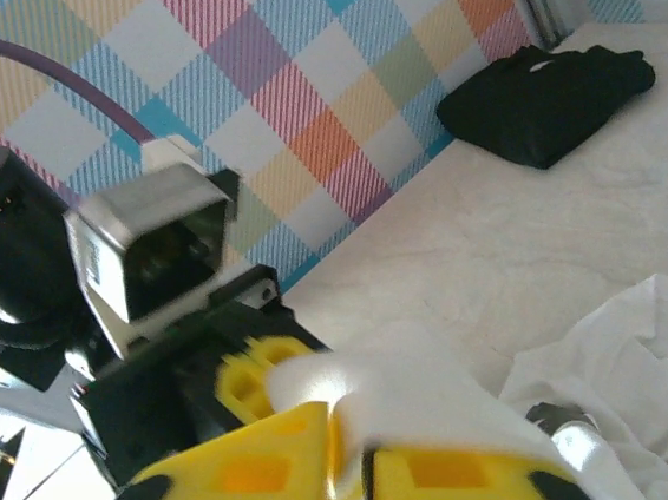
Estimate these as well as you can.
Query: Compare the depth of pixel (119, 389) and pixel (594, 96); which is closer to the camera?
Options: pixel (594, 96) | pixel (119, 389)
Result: pixel (119, 389)
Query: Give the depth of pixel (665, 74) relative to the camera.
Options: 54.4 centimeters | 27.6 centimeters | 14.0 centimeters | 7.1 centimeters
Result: 54.4 centimeters
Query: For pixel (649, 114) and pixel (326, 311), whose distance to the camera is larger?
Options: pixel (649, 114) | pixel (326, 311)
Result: pixel (326, 311)
